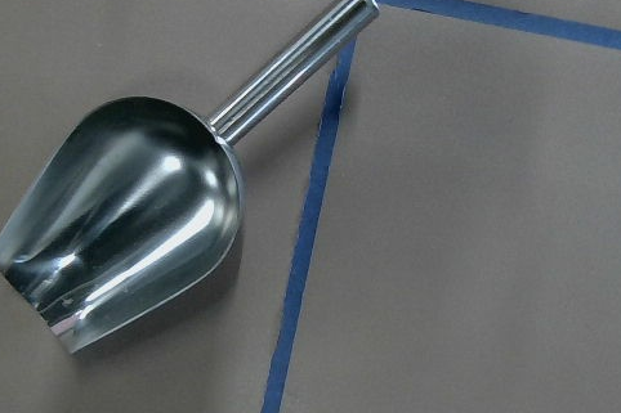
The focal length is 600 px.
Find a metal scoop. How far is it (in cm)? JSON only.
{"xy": [132, 214], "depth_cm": 30.6}
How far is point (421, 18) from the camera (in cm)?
32.3
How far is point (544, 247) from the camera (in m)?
0.325
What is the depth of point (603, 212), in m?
0.323
